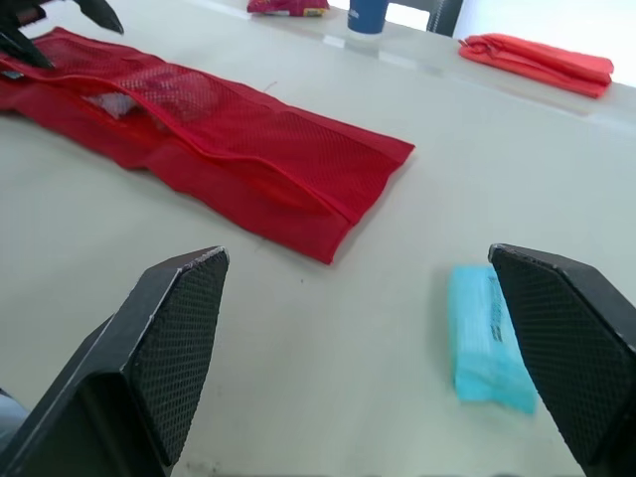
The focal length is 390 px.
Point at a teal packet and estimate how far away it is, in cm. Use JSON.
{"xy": [489, 370], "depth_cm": 19.6}
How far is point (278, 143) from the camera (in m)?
0.345
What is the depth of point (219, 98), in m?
0.384
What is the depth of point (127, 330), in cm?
6.1
